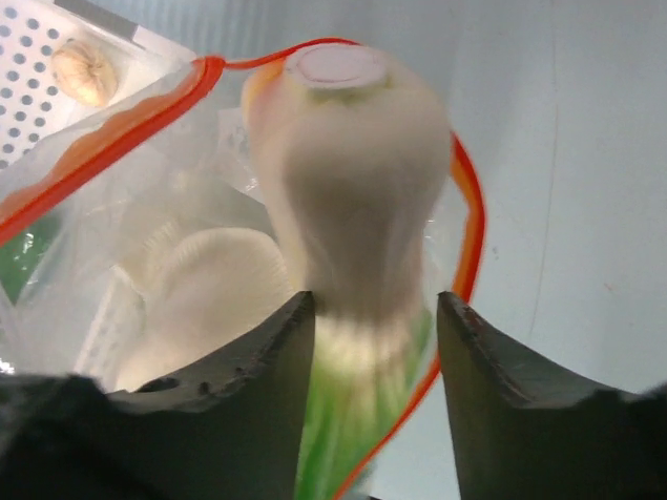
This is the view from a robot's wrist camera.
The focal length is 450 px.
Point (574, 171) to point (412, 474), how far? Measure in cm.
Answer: Around 22.8 cm.
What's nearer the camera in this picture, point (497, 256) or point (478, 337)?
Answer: It looks like point (478, 337) is nearer.
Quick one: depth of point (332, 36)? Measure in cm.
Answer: Close to 33.8 cm.
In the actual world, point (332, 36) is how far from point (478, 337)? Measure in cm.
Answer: I'd say 30.0 cm.
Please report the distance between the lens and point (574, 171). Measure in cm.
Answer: It's 26.9 cm away.
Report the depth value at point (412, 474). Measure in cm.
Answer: Its depth is about 30.5 cm.
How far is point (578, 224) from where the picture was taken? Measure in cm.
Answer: Roughly 26.7 cm from the viewpoint.
